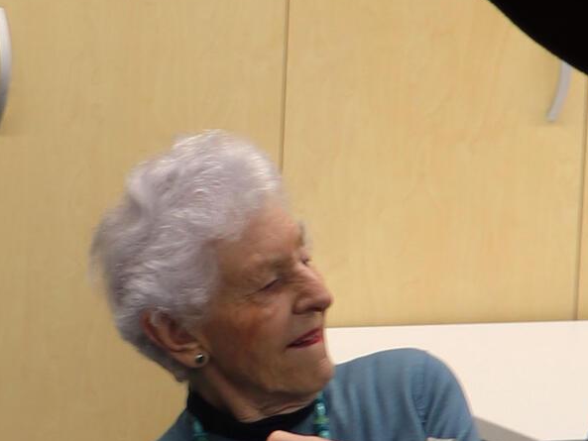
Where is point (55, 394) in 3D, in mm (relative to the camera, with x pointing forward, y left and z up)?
(3143, 395, -288)

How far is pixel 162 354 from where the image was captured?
2281 millimetres

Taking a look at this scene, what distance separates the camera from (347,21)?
334 cm

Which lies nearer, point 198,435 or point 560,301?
point 198,435

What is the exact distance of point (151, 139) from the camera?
3146 mm

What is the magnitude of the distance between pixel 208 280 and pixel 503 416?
0.68 m

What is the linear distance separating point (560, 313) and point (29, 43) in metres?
1.18

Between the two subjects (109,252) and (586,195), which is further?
(586,195)

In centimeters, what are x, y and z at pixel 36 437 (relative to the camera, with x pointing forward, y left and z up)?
(314, 43, -36)

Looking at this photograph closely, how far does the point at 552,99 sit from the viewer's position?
11.6ft

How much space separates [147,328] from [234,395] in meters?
0.13

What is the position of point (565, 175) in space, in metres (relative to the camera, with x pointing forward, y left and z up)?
(3.57, -0.51, 0.08)

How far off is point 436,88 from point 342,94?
0.62ft

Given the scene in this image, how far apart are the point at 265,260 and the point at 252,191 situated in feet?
0.29

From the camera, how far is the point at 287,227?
89.7 inches

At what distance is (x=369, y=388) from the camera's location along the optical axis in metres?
2.30

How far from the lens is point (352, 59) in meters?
3.36

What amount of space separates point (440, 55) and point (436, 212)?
11.3 inches

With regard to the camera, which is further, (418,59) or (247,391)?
(418,59)

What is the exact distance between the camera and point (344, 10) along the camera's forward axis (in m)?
3.33

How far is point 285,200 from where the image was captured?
7.55 feet
